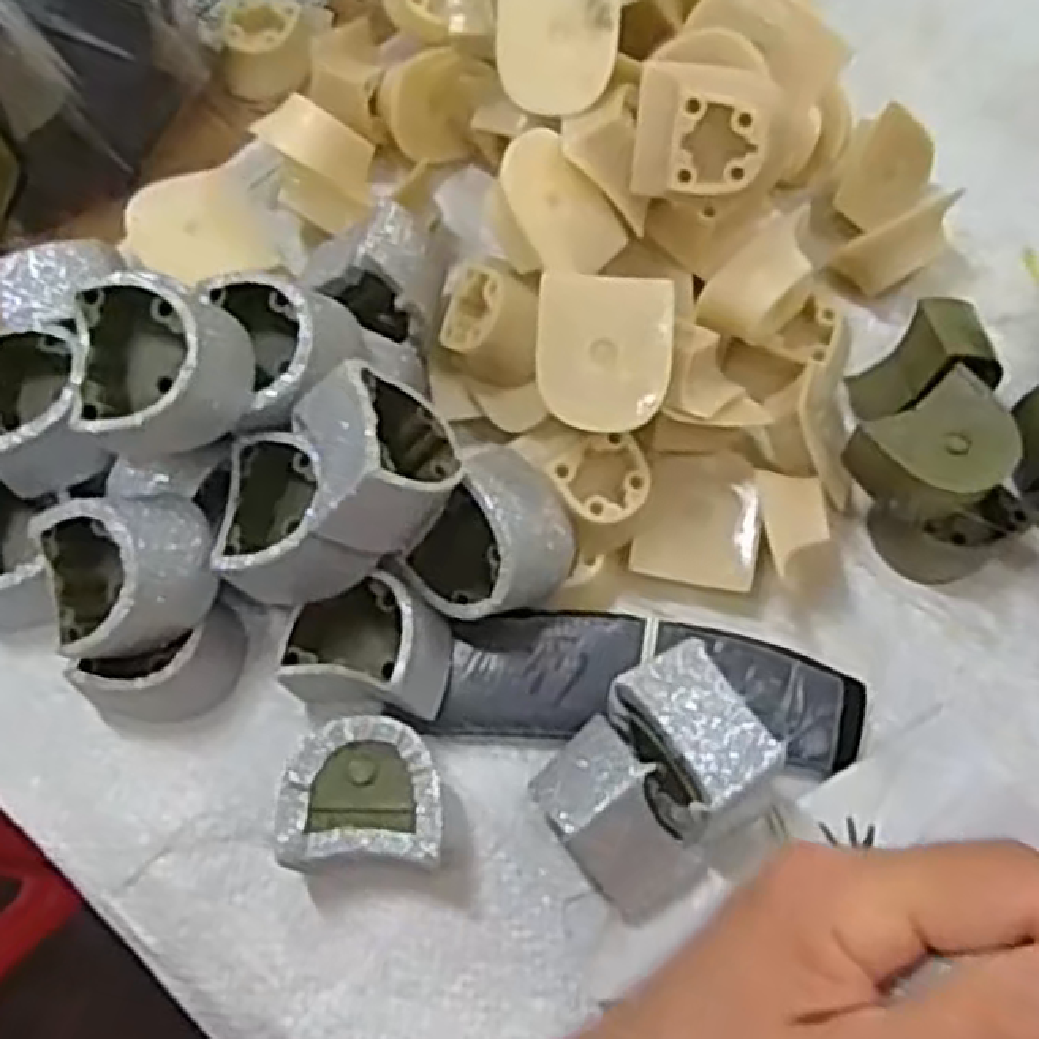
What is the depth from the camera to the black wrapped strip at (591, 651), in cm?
38.2
